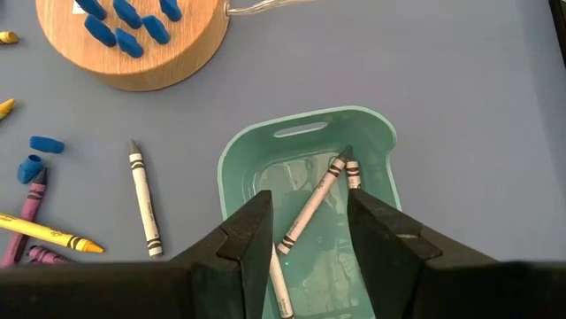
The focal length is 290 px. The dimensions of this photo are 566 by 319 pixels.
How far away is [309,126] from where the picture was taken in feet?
0.654

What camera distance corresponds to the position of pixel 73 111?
0.236m

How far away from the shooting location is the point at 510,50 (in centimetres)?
23.2

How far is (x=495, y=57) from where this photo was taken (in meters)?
0.231

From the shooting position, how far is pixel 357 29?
23.9cm

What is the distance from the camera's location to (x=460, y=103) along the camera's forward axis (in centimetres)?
22.6

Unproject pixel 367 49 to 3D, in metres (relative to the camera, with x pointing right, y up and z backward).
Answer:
(0.069, 0.089, -0.236)

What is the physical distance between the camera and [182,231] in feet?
0.713

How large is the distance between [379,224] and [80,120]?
25.0 cm

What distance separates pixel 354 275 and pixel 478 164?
4.92 inches

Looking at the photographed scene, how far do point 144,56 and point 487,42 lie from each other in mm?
266

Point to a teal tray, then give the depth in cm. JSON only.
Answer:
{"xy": [333, 232], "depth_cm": 21.2}

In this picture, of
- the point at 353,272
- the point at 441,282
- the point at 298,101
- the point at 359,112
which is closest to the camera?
the point at 441,282

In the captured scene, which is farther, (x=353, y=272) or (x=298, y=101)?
(x=298, y=101)

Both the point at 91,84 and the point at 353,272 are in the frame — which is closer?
the point at 353,272

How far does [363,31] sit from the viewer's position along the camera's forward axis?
23.9 centimetres

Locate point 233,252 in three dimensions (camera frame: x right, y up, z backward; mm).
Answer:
(-11, -20, -64)

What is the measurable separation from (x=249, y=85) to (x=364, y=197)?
16.1 cm
